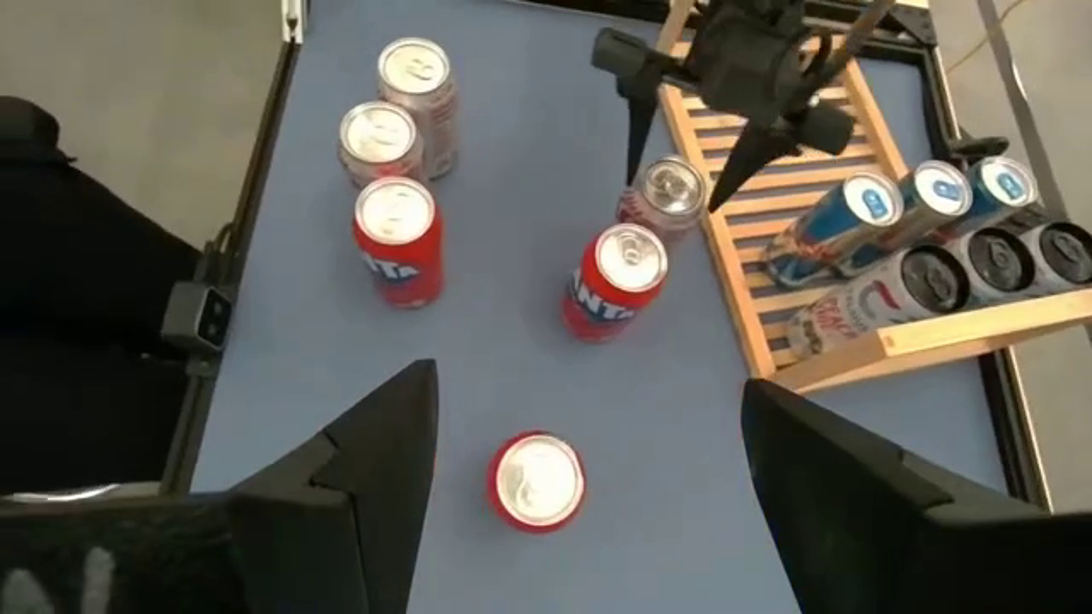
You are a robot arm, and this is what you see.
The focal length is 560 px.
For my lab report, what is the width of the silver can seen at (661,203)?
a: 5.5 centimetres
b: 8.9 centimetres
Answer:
a: 5.5 centimetres
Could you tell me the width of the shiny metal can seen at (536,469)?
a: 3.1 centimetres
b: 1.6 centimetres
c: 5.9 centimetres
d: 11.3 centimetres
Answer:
c: 5.9 centimetres
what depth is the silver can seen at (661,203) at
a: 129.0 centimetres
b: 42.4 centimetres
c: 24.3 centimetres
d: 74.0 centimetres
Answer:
b: 42.4 centimetres
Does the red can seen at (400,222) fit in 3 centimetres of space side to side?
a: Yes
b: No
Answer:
b: No
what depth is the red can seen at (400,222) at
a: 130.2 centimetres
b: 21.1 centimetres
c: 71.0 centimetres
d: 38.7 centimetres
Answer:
d: 38.7 centimetres
